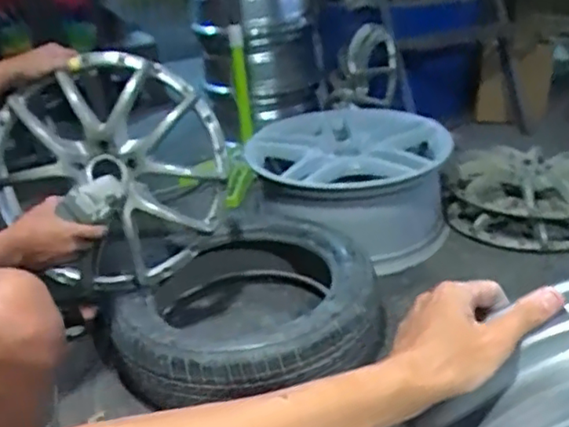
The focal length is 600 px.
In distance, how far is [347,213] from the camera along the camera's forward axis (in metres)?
1.426

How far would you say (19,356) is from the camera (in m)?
0.603

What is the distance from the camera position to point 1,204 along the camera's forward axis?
1145mm

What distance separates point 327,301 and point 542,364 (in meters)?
0.670

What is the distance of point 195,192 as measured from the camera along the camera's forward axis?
1.917m

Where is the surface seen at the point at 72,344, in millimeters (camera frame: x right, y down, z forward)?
(-457, 284, 1312)

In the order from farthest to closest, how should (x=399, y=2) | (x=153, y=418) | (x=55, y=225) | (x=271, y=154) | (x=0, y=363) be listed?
(x=399, y=2) → (x=271, y=154) → (x=55, y=225) → (x=0, y=363) → (x=153, y=418)

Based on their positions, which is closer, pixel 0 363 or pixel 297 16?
pixel 0 363

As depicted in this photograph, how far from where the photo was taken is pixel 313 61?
2.166m

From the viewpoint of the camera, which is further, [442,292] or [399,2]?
[399,2]

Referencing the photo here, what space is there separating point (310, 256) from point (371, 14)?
990 millimetres

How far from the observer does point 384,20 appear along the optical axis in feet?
6.447

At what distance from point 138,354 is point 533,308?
0.764 metres

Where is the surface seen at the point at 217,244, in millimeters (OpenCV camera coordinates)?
(-154, 71, 1384)

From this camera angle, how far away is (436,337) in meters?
0.420

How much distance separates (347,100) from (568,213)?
0.918m

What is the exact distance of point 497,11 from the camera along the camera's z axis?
2.056 m

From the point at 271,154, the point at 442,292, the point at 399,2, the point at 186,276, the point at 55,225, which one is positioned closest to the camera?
the point at 442,292

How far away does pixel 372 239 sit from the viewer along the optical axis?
1459 mm

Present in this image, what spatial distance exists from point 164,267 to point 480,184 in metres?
0.806

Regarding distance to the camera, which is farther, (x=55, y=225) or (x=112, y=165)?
(x=112, y=165)

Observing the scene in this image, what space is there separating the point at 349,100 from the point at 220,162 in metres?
1.072

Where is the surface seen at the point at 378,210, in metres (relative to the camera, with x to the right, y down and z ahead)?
(0.226, -0.007, 1.446)
